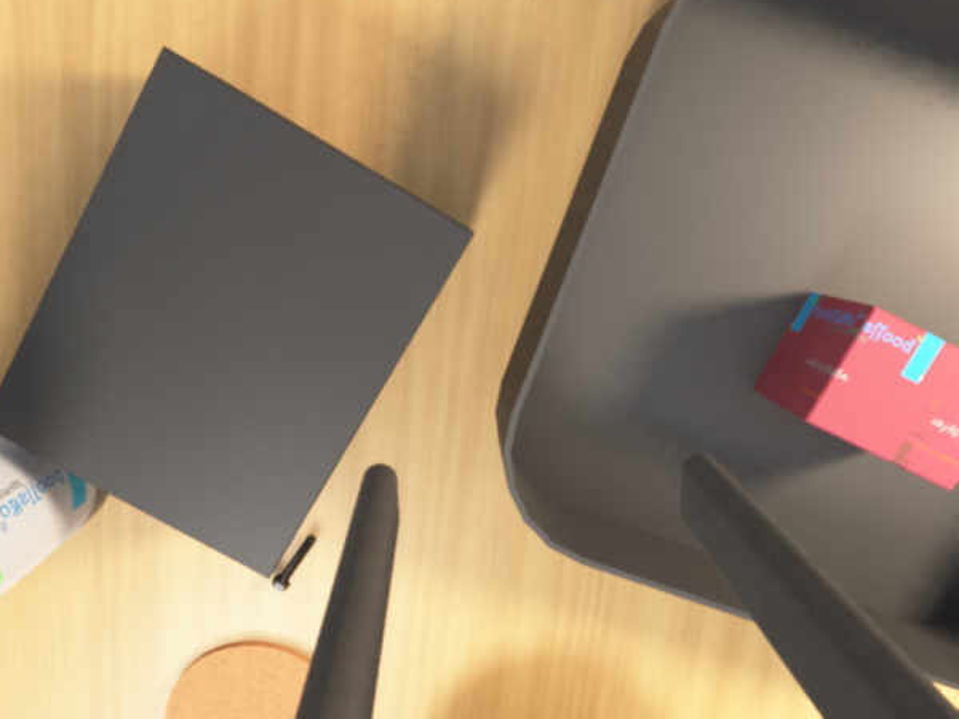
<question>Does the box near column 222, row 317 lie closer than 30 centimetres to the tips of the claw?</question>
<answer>yes</answer>
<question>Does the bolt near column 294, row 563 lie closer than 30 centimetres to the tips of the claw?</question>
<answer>yes</answer>
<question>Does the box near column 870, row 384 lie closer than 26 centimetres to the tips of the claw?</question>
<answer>yes</answer>
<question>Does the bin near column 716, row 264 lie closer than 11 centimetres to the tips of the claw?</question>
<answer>no</answer>
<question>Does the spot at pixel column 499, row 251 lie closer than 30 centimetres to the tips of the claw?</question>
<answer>yes</answer>
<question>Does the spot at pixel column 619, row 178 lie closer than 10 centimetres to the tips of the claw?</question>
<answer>no</answer>
